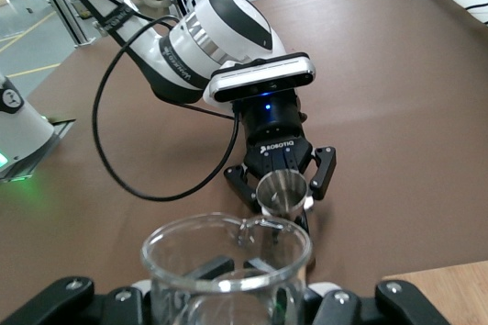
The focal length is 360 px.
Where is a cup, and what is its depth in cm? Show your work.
Pixel: (237, 314)
Opposite edges: (151, 283), (305, 283)
Size in the image = 305 − 151 = 154 px
Actual size ≈ 4.7 cm
Distance = focal length × actual size ÷ size in the image = 360 × 4.7 ÷ 154 = 11.0 cm
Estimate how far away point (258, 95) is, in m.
0.376
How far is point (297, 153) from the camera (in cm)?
37.0
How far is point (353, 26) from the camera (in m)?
0.870
